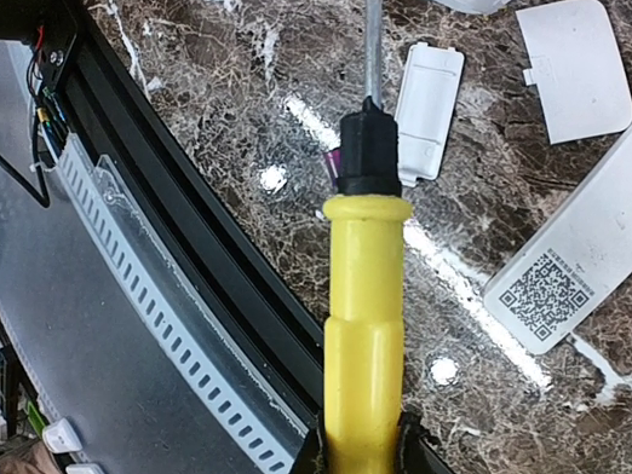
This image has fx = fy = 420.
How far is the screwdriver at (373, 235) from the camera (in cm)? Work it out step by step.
True size ~ 1.5 cm
Opposite edges: (331, 235), (402, 235)
Apparent size = 402 - 331 = 71 px
Depth = focal length * true size / apparent size = 420 * 1.5 / 71 = 8.9 cm
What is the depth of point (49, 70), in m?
0.272
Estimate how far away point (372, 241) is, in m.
0.082
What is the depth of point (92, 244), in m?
0.286
